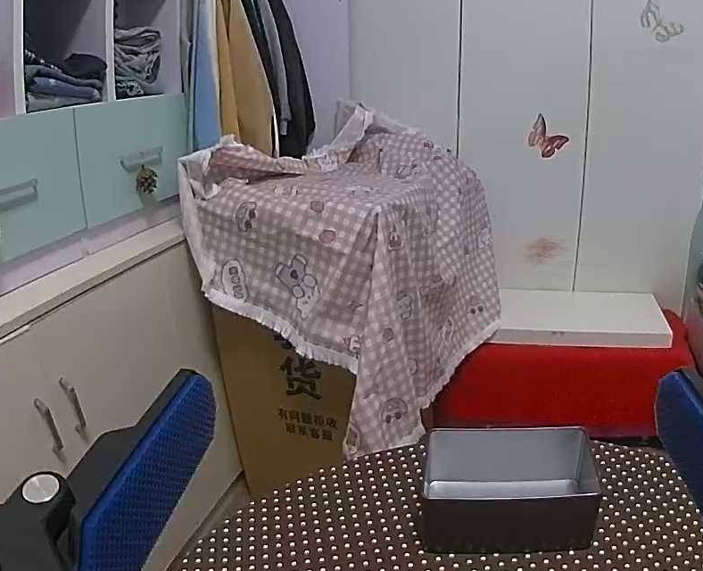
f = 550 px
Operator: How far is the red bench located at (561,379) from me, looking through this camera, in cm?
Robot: 144.0 cm
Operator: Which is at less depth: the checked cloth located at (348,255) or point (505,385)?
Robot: the checked cloth located at (348,255)
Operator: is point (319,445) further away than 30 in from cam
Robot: yes
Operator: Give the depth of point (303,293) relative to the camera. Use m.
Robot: 1.101 m
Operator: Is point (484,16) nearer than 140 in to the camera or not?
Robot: yes
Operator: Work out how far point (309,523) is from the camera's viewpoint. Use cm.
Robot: 47.3 cm
